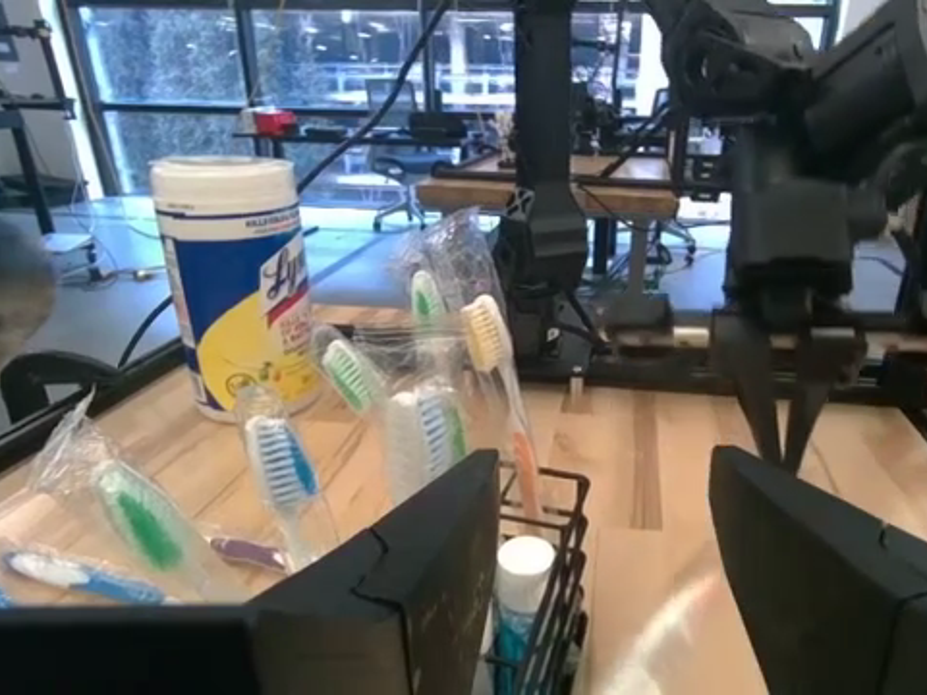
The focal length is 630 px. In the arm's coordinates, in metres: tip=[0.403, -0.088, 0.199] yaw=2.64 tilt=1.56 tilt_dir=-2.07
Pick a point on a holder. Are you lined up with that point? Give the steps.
Holder: pixel (561, 603)
Going straight down, the gripper lands: below the picture
Offset right in the picture ≈ -0.002 m
Offset up in the picture ≈ 0.110 m
Picture right, in the arm's axes = (cos(yaw), sin(yaw)) = (cos(2.64), sin(2.64)) = (-0.877, 0.481)
Picture up, in the arm's axes = (-sin(yaw), cos(yaw)) = (-0.481, -0.877)
Move = offset right × picture right + offset up × picture up = -0.002 × (-0.877, 0.481) + 0.110 × (-0.481, -0.877) = (-0.051, -0.097) m
Target = tip + move = (0.403, -0.088) + (-0.051, -0.097) = (0.352, -0.185) m
Distance to move = √((-0.051)² + (-0.097)²) = 0.110 m
Lined up (within 0.02 m)? 0.110 ≥ 0.02, so no
